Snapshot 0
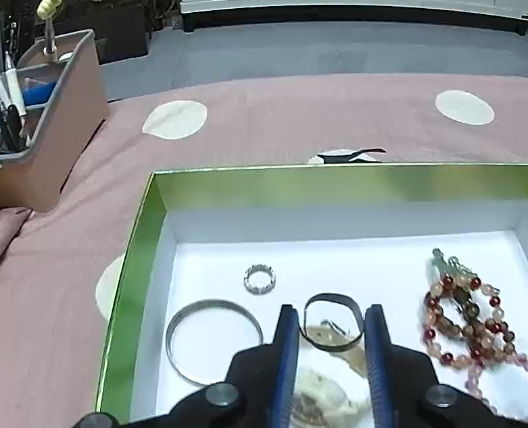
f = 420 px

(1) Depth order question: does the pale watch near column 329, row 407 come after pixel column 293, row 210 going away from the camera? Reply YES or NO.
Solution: NO
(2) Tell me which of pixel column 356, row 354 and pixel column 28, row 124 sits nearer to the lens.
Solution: pixel column 356, row 354
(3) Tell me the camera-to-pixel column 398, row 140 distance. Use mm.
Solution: 387
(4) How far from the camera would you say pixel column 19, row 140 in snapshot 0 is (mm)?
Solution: 325
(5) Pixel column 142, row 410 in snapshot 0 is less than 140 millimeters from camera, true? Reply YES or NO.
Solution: NO
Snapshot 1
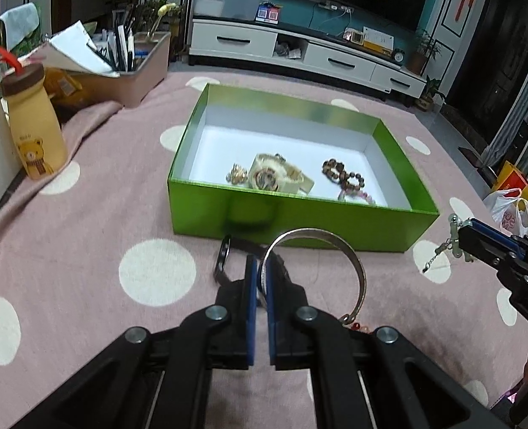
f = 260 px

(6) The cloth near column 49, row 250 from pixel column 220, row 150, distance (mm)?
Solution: 250
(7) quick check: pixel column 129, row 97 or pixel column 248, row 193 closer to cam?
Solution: pixel column 248, row 193
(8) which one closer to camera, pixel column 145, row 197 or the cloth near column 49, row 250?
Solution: cloth near column 49, row 250
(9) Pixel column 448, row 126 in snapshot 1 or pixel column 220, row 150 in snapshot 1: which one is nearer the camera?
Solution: pixel column 220, row 150 in snapshot 1
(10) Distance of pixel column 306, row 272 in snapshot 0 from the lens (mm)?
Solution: 287
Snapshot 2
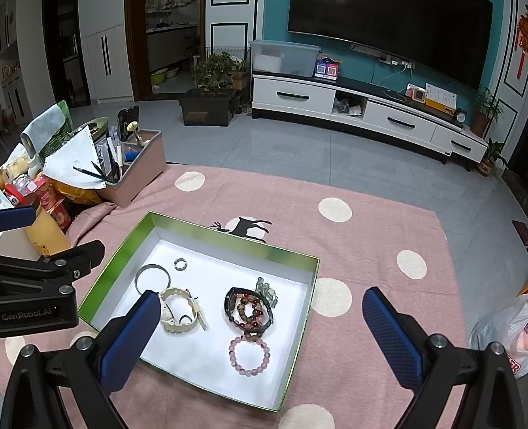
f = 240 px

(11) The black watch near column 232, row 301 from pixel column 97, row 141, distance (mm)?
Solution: 513
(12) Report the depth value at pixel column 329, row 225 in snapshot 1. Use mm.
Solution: 237
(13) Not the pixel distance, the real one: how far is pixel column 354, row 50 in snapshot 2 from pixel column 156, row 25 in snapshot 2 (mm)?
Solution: 2941
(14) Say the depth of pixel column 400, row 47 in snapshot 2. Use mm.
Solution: 1299
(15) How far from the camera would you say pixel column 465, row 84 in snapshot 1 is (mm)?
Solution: 2012
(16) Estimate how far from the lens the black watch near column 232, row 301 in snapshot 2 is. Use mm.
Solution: 322
